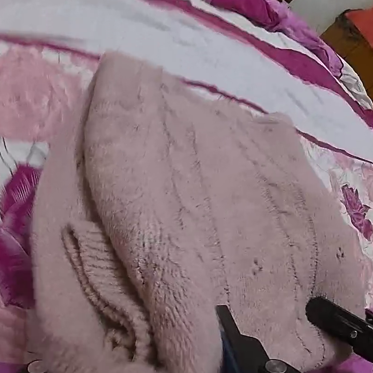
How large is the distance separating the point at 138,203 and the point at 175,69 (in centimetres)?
24.5

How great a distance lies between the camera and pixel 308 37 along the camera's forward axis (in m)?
0.770

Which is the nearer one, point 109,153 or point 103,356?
point 103,356

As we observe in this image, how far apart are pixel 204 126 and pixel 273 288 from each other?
0.123m

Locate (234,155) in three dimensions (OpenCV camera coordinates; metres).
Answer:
(0.034, -0.023, 0.205)

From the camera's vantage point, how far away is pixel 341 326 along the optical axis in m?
0.150

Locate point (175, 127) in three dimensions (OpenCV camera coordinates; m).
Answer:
(-0.007, -0.039, 0.184)

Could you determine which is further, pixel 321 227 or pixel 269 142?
pixel 269 142

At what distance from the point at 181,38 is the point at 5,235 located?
36.2 centimetres

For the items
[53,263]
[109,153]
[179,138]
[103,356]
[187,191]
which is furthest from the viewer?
[179,138]

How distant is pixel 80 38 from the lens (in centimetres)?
25.8

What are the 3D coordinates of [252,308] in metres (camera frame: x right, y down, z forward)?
(0.037, 0.064, 0.141)

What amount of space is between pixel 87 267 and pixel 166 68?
265 mm

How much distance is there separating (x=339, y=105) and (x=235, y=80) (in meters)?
0.343

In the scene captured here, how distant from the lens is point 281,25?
73.9 centimetres

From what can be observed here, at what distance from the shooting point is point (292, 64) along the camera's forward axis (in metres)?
0.636

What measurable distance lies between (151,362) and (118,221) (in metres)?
0.054

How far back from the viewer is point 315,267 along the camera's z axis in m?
0.177

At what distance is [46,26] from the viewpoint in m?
0.249

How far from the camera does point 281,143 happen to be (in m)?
0.250

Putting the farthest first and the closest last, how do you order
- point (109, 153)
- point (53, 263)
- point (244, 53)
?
point (244, 53) > point (109, 153) > point (53, 263)

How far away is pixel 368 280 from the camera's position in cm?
31.7

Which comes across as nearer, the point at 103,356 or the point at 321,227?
the point at 103,356
